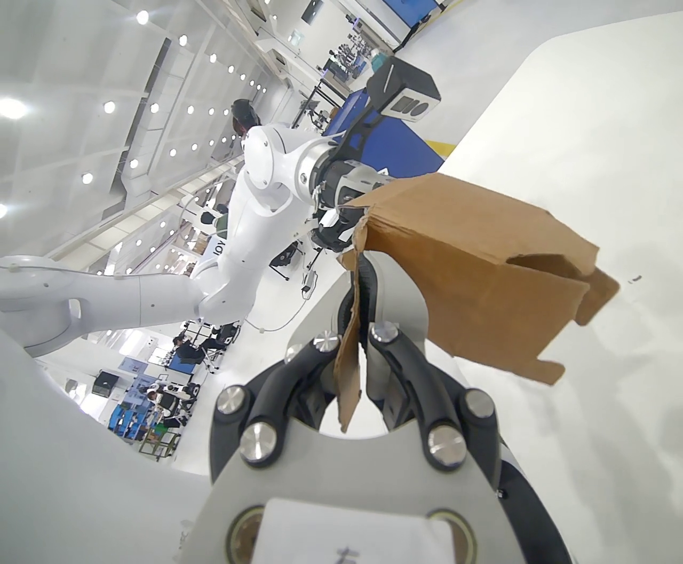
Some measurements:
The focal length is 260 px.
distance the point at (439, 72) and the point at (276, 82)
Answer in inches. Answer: 184.5 inches
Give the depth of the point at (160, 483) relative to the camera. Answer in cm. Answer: 26.5 centimeters
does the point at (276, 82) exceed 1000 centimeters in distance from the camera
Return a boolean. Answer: False
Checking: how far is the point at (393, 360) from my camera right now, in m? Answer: 0.078 meters
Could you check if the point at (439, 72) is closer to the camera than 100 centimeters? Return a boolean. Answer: False
